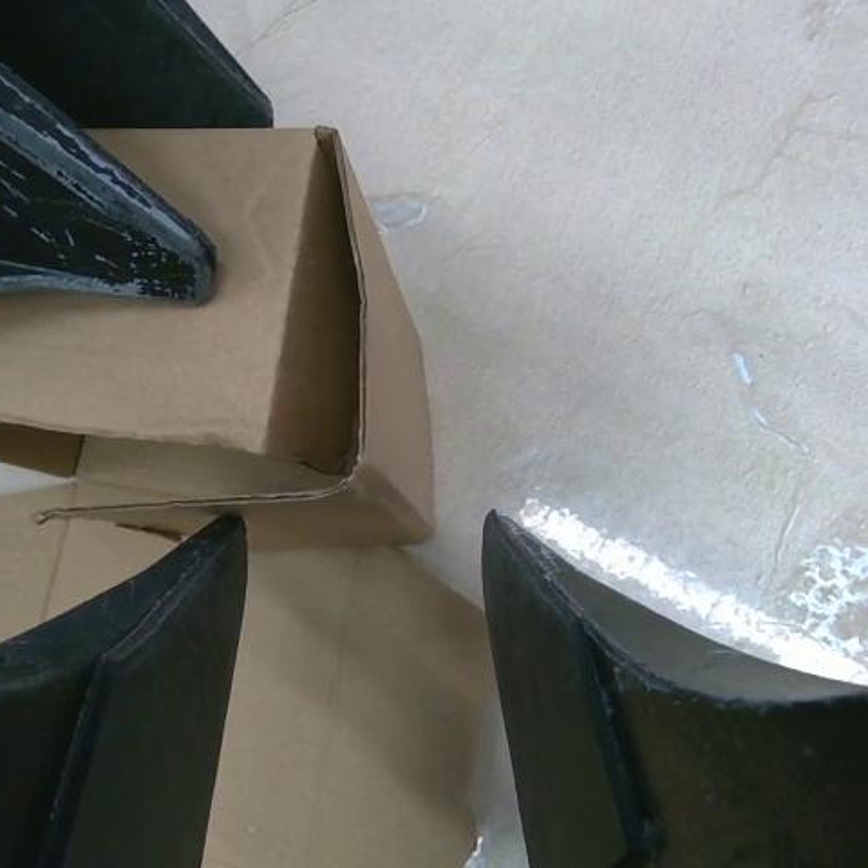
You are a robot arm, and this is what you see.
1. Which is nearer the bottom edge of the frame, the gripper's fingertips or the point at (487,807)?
the point at (487,807)
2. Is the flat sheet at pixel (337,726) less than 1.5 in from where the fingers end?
no
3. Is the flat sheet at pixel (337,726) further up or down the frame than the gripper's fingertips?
down
